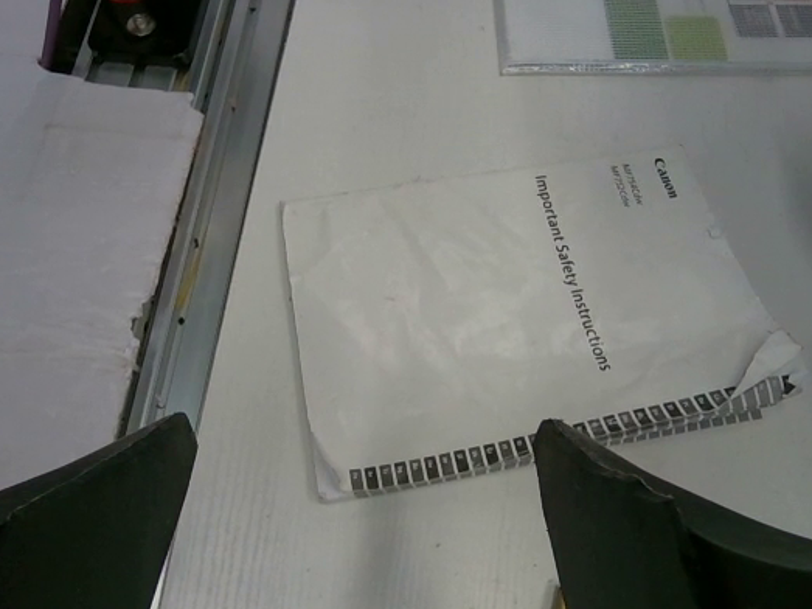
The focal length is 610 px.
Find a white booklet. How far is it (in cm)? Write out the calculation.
Pixel: (472, 309)
Edges: (301, 353), (749, 284)
Size in the image = sqrt((749 - 301)^2 + (353 - 284)^2) = 453 px
True size: about 25.7 cm
Depth = focal length * true size / size in the image = 610 * 25.7 / 453 = 34.6 cm
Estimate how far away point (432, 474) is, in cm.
30.8
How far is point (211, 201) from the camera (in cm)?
38.5
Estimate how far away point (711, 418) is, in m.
0.332
